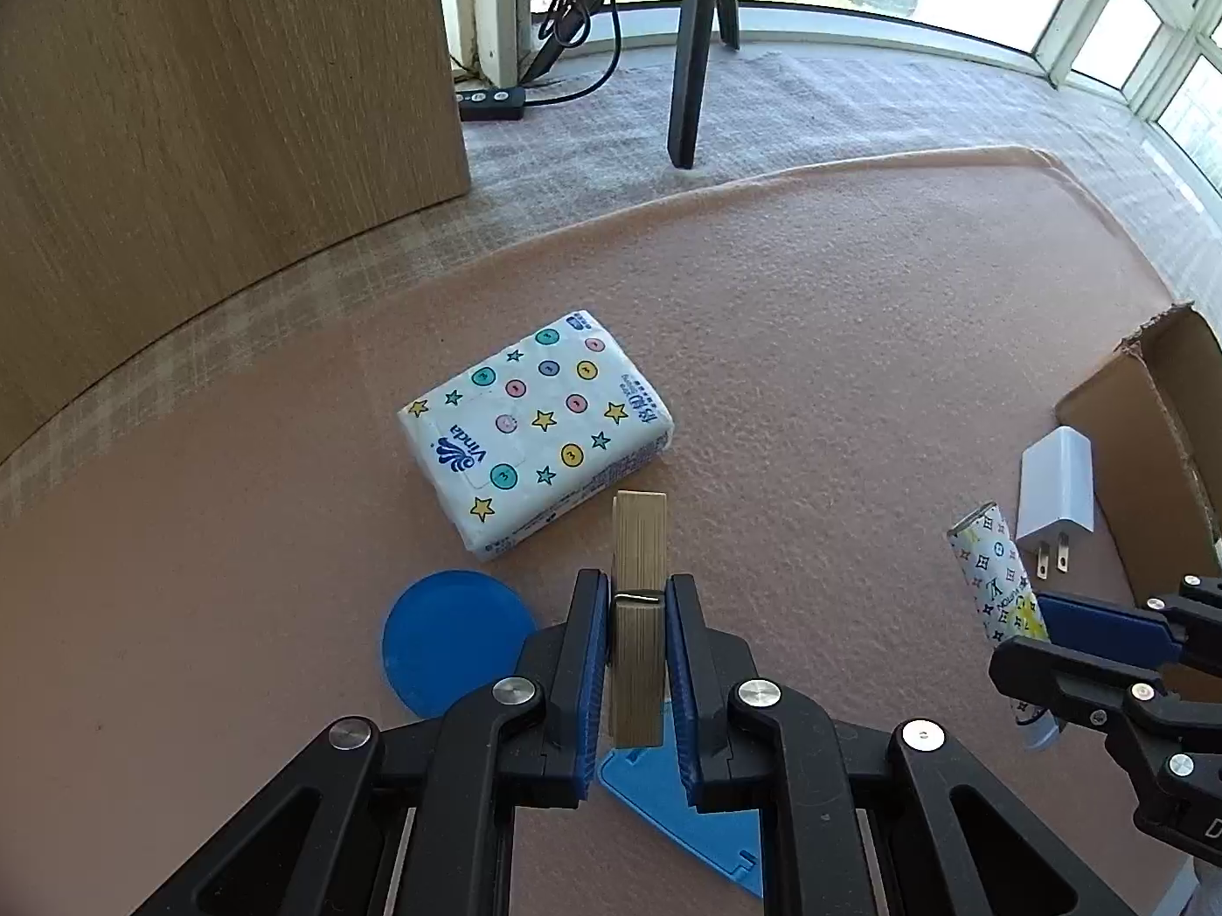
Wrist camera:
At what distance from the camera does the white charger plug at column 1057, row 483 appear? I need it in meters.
0.170

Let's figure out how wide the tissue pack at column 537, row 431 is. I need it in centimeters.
7.4

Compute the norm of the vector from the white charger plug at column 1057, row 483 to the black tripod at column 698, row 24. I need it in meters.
0.276

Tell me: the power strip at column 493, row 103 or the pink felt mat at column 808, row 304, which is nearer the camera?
pink felt mat

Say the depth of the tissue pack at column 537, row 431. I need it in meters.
0.160

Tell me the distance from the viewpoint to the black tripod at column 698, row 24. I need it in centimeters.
21.6

